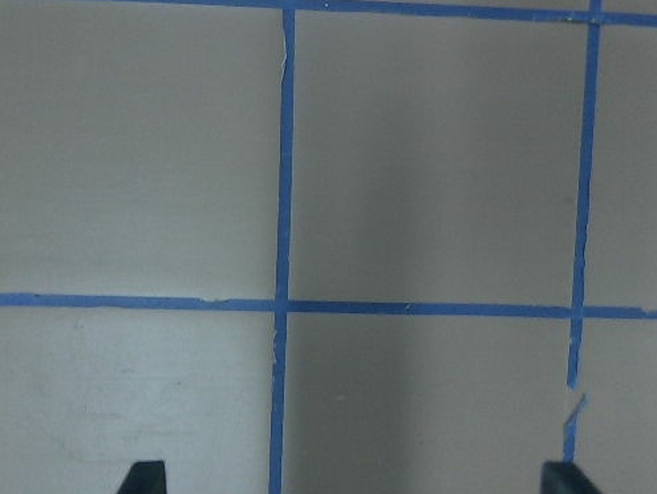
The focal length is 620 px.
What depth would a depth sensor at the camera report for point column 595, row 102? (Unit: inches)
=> 19.9 inches.
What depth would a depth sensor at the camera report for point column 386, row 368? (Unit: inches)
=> 19.7 inches.
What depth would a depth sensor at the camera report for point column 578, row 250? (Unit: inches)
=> 20.1 inches.
